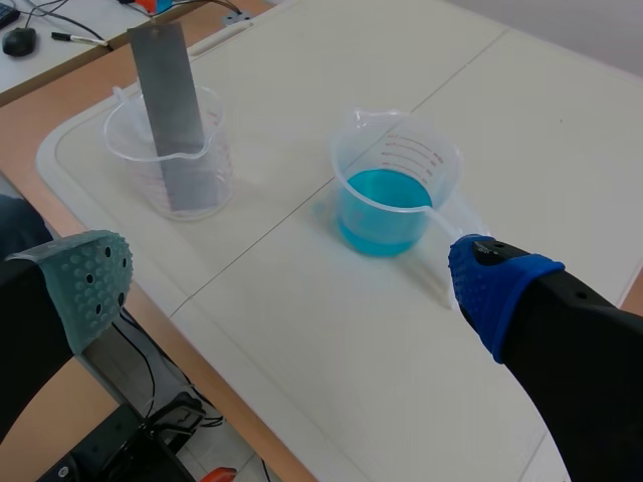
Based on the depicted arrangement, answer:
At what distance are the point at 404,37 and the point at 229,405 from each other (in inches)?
18.48

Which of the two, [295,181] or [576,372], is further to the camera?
[295,181]

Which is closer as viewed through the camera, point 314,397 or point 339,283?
point 314,397

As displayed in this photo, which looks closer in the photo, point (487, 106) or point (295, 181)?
point (295, 181)

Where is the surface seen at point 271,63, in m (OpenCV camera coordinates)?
(-0.068, -0.212, 0.475)

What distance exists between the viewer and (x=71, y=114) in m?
0.754

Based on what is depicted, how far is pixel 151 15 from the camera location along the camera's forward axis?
0.915 m

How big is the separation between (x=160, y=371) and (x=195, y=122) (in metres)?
1.064

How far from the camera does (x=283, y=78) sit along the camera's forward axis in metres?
0.460

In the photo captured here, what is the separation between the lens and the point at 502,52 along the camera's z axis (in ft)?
1.581

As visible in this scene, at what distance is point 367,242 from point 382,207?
0.056m

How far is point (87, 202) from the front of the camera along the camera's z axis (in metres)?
0.373

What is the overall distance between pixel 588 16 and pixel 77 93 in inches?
35.80

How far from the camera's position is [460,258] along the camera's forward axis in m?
0.108

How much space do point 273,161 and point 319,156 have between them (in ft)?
0.152

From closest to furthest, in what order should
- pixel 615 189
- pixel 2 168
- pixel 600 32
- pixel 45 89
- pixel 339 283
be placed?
pixel 339 283 < pixel 615 189 < pixel 600 32 < pixel 2 168 < pixel 45 89

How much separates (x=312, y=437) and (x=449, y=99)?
368 mm

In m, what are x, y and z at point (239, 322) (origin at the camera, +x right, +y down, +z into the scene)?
(-0.068, 0.066, 0.305)

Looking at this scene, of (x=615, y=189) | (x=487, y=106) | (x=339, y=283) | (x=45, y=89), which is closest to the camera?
(x=339, y=283)

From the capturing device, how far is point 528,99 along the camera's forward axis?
0.437 metres

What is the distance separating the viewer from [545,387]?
0.081m

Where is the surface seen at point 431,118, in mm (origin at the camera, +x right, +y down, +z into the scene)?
(112, -129, 422)

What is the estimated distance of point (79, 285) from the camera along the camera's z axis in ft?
0.295
